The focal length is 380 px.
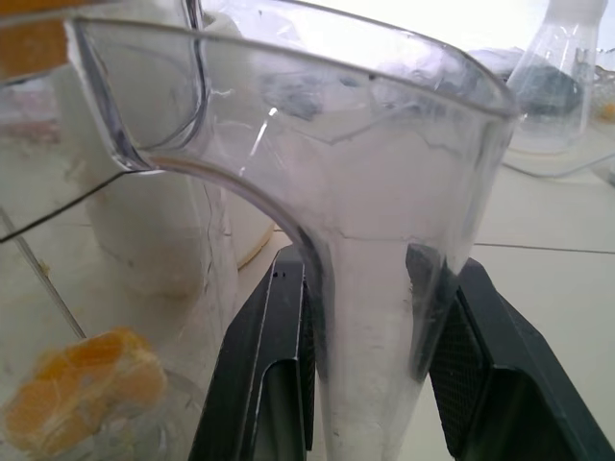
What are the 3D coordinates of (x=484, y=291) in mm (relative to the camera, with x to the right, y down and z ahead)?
(33, 11, 69)

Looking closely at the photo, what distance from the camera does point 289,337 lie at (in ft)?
0.207

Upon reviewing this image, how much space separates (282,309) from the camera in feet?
0.219

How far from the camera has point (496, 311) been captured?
66mm

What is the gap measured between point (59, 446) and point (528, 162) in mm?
388

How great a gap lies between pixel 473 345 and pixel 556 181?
342 millimetres

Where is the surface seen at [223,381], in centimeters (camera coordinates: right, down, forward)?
(-1.2, 2.3, 5.8)

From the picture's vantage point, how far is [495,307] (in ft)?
0.219

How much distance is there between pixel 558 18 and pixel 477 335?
1.432 ft

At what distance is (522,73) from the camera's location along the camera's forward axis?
0.397m

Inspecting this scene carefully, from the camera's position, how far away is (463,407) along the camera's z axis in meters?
0.064

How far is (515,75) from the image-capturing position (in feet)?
1.300

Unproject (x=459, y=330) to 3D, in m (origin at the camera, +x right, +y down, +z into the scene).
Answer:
(0.027, 0.018, 0.066)

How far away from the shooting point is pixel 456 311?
0.067 m

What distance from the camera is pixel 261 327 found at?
0.210 feet
